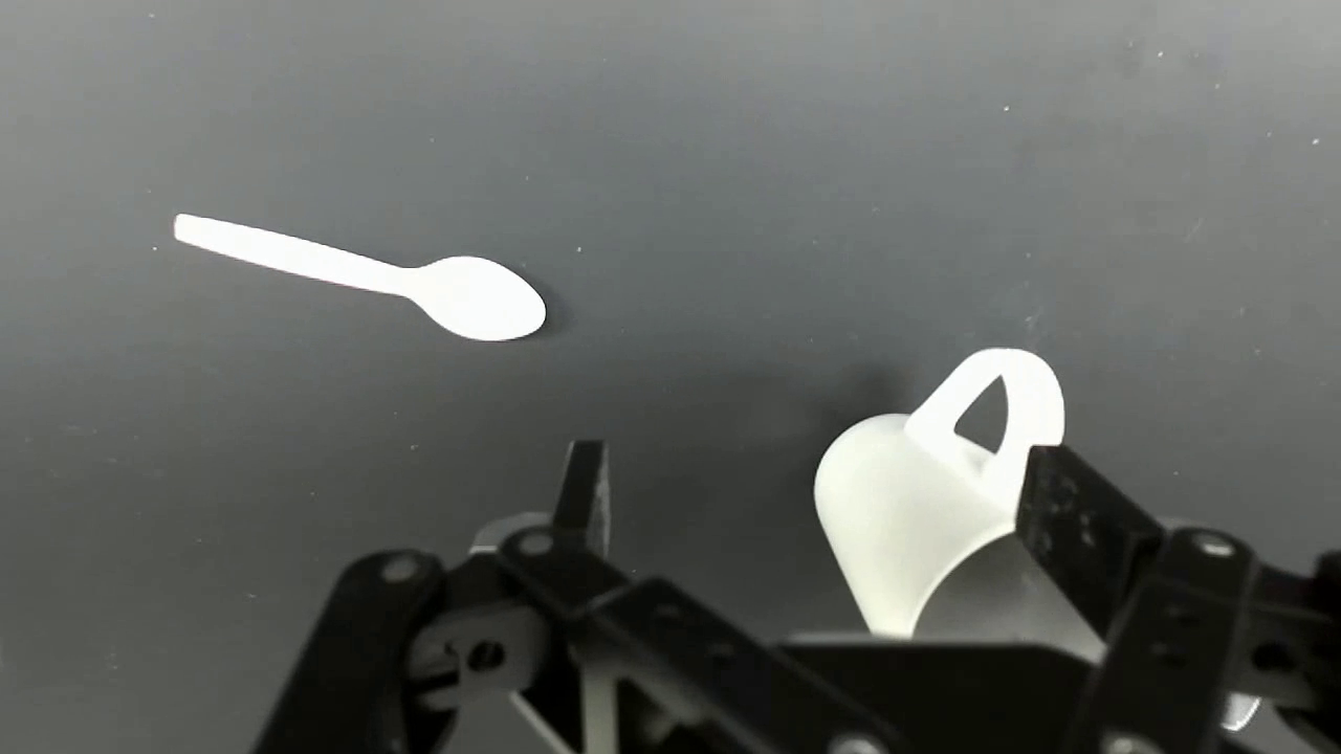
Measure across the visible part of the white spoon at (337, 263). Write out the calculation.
Actual size ~ 14.7 cm
Edge pixels: (175, 223), (545, 315)
Apparent size = sqrt((545 - 175)**2 + (315 - 223)**2) = 381 px
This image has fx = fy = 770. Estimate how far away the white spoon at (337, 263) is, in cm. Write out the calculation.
Distance = focal length * actual size / apparent size = 770 * 14.7 / 381 = 29.7 cm
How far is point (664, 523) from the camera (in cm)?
34.7
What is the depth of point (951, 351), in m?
0.337
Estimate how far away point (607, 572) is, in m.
0.109
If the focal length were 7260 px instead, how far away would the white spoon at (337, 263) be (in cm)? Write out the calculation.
Distance = focal length * actual size / apparent size = 7260 * 14.7 / 381 = 280.1 cm
